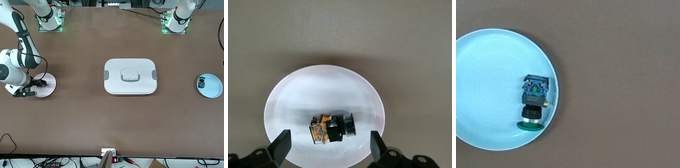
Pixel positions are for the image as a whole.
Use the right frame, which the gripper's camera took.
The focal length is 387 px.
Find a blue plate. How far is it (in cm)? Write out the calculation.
Position in the image: (470, 98)
Opposite edges: (495, 29), (495, 150)
Size in pixels = 150 - 29 = 121 px
Actual size ≈ 18.3 cm
Depth = focal length * actual size / size in pixels = 387 * 18.3 / 121 = 58.5 cm
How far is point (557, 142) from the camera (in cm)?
59.9
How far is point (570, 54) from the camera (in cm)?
58.0
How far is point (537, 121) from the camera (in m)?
0.56
